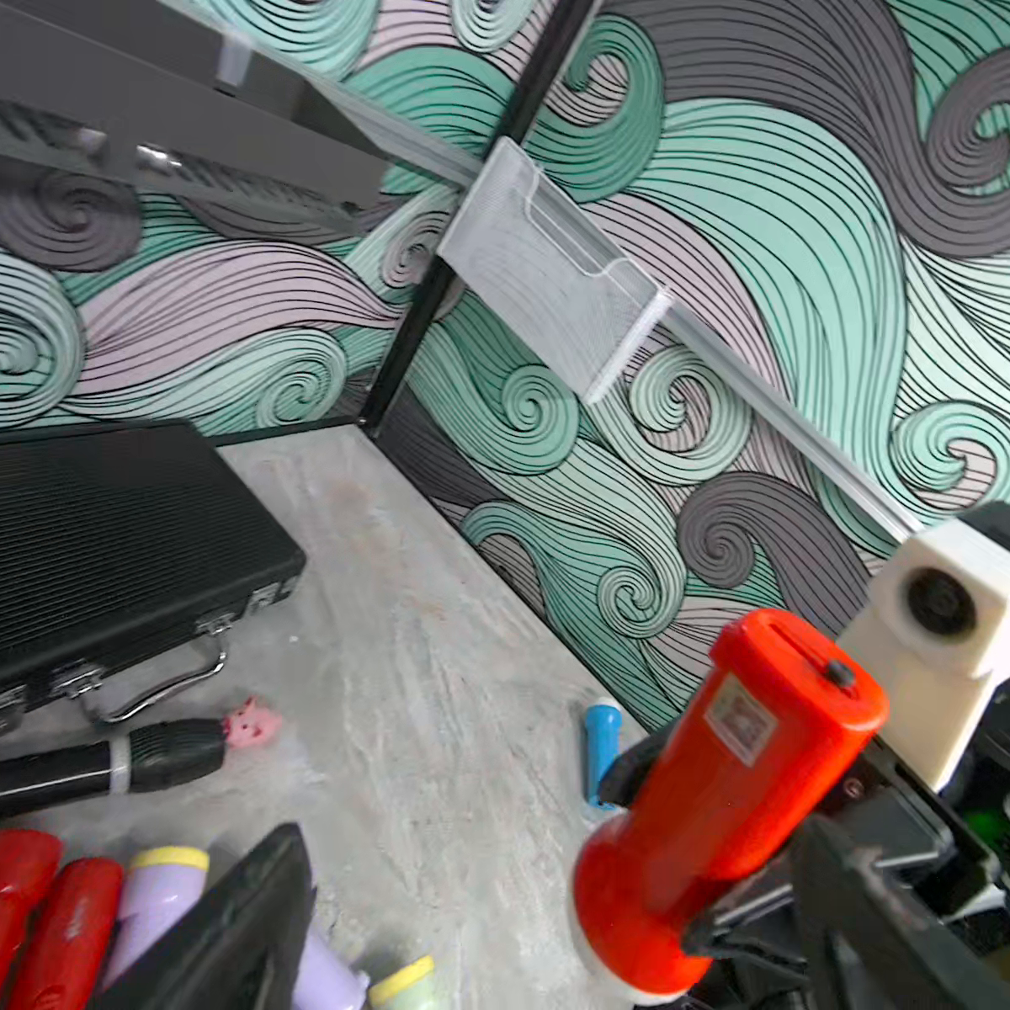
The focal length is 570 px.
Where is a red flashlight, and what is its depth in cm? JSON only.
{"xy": [787, 709], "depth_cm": 12.8}
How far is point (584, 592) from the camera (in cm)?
86.6
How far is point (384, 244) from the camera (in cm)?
72.3
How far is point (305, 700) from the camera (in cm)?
52.8
